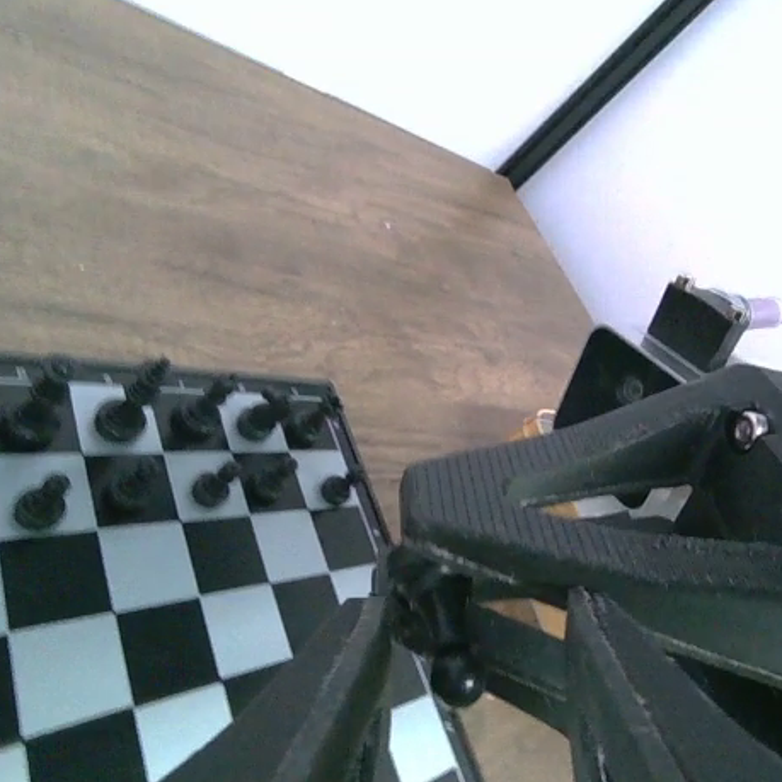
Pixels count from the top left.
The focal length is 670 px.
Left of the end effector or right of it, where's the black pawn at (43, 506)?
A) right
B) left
B
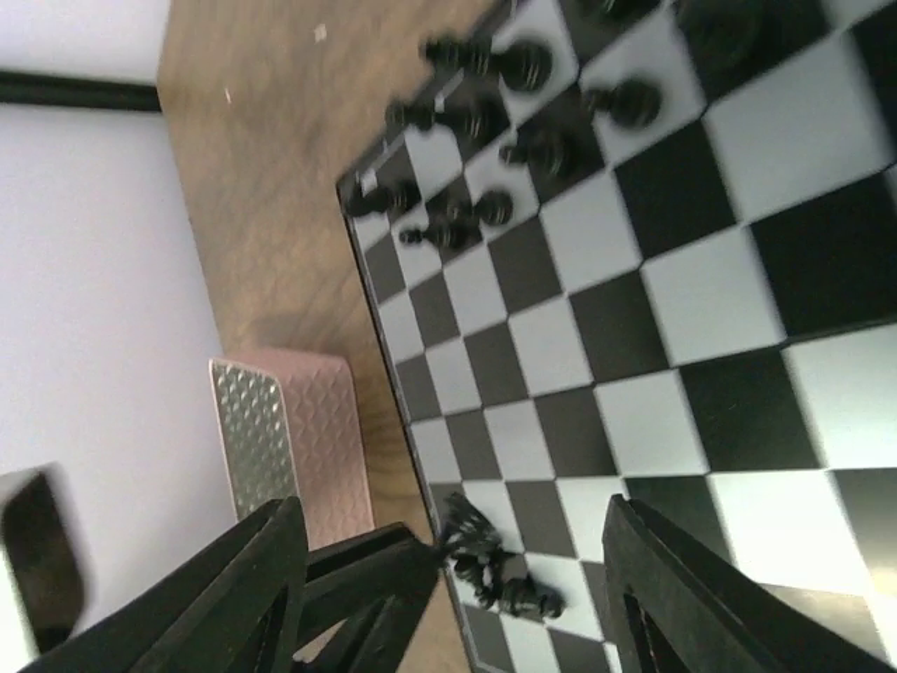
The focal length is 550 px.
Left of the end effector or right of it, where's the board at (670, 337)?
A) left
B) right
B
